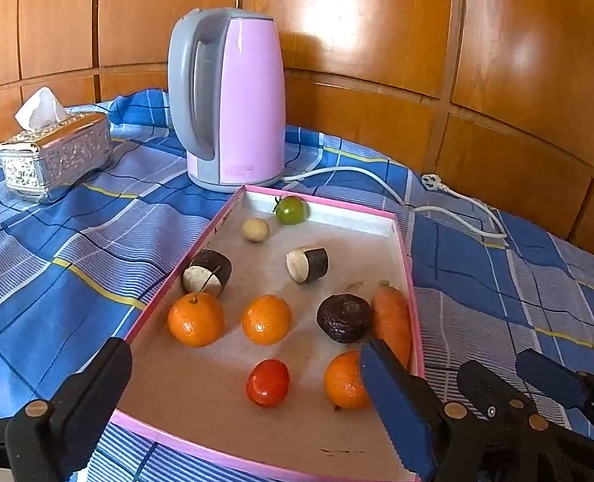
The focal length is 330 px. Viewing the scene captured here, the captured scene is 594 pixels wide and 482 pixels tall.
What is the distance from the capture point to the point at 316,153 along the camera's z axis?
1.900 feet

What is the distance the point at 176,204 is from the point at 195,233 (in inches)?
2.87

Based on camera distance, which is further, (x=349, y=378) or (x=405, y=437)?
(x=349, y=378)

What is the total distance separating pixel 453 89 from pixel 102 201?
592 mm

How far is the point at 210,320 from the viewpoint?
0.20 m

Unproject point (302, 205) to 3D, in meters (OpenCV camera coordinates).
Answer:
(0.006, -0.040, 0.366)

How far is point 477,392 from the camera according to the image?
0.423ft

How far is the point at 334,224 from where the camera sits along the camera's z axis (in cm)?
38.4

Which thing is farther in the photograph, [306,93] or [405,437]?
[306,93]

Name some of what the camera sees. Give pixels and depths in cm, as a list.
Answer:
- pink-rimmed tray (264, 465): 12.6 cm
- orange (342, 388): 17.6 cm
- green tomato (290, 210): 35.9 cm
- small pale round fruit (254, 230): 32.5 cm
- carrot (392, 323): 22.8 cm

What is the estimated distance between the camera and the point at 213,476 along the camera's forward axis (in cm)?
14.3

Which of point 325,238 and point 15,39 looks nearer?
point 325,238

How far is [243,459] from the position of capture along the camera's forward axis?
0.417 feet

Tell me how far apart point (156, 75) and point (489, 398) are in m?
0.75

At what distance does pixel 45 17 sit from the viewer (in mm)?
524

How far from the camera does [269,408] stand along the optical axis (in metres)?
0.18

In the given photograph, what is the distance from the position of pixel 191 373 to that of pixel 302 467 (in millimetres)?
95

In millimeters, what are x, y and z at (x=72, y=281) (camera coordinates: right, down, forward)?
(-197, 36, 238)
